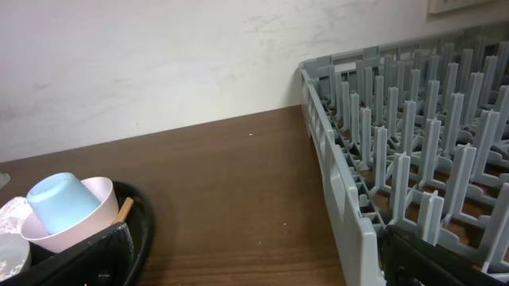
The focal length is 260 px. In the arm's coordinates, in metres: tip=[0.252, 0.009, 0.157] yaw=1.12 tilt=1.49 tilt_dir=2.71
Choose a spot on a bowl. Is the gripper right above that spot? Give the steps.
Bowl: pixel (57, 241)
Spot straight below the gripper: below the picture
Gap right in the picture ≈ -0.278 m
Gap up in the picture ≈ 0.147 m
Picture right, in the arm's axes = (cos(yaw), sin(yaw)) = (cos(1.12), sin(1.12)) = (0.436, 0.900)
Picture up, in the arm's axes = (-sin(yaw), cos(yaw)) = (-0.900, 0.436)
Move = gap right × picture right + gap up × picture up = -0.278 × (0.436, 0.900) + 0.147 × (-0.900, 0.436) = (-0.254, -0.186) m
Target = tip + move = (0.252, 0.009) + (-0.254, -0.186) = (-0.002, -0.177) m
Distance to move = √((-0.254)² + (-0.186)²) = 0.315 m
Lined up (within 0.02 m)? 0.315 ≥ 0.02, so no
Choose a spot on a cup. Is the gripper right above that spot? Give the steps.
Cup: pixel (62, 202)
Spot straight below the gripper: below the picture
Gap right in the picture ≈ -0.271 m
Gap up in the picture ≈ 0.178 m
Picture right, in the arm's axes = (cos(yaw), sin(yaw)) = (cos(1.12), sin(1.12)) = (0.436, 0.900)
Picture up, in the arm's axes = (-sin(yaw), cos(yaw)) = (-0.900, 0.436)
Move = gap right × picture right + gap up × picture up = -0.271 × (0.436, 0.900) + 0.178 × (-0.900, 0.436) = (-0.278, -0.166) m
Target = tip + move = (0.252, 0.009) + (-0.278, -0.166) = (-0.026, -0.157) m
Distance to move = √((-0.278)² + (-0.166)²) = 0.324 m
Lined up (within 0.02 m)? 0.324 ≥ 0.02, so no
